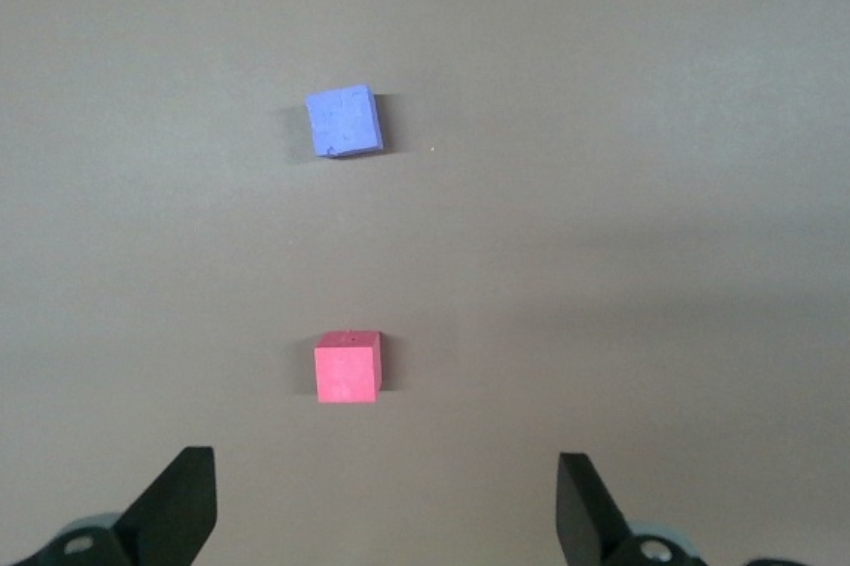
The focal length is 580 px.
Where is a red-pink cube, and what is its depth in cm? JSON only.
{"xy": [347, 366], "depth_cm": 59.4}
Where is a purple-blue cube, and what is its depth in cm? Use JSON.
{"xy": [344, 125], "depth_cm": 55.7}
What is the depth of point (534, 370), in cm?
64.6
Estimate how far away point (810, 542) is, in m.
0.666
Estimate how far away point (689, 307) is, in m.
0.630
